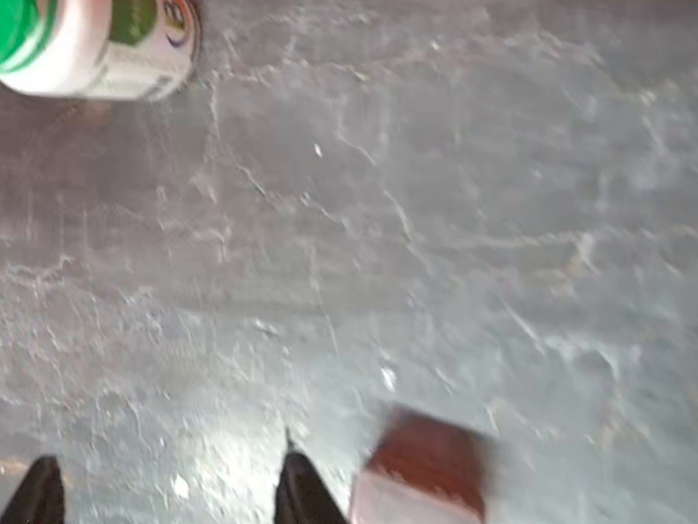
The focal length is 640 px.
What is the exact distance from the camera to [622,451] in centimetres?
23.9

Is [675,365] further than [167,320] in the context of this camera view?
No

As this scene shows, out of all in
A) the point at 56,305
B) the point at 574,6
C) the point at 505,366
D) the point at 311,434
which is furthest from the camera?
the point at 56,305

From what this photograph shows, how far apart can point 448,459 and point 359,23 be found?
0.146 meters

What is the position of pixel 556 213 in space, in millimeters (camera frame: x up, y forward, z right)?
(17, 233, 62)

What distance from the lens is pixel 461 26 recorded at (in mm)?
231

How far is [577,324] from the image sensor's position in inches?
9.31

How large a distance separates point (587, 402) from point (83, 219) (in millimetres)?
204

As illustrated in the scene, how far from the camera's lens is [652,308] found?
9.08 inches

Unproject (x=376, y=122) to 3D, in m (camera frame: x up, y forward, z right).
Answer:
(0.048, 0.243, 0.009)

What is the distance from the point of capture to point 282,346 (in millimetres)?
264

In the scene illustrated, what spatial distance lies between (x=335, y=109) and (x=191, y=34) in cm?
6.4

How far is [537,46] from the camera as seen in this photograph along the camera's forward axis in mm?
226

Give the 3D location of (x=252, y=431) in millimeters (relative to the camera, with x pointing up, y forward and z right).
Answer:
(-62, 273, -41)

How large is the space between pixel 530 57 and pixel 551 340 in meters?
0.085

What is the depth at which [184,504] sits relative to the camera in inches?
11.28

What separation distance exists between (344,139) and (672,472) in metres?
0.133

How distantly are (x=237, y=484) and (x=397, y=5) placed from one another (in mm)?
187

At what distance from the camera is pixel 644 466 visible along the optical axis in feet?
0.782

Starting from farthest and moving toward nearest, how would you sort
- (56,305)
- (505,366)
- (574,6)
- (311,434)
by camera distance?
1. (56,305)
2. (311,434)
3. (505,366)
4. (574,6)

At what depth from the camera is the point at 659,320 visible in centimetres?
23.1

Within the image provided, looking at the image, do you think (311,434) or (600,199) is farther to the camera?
(311,434)

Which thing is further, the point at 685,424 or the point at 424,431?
the point at 424,431
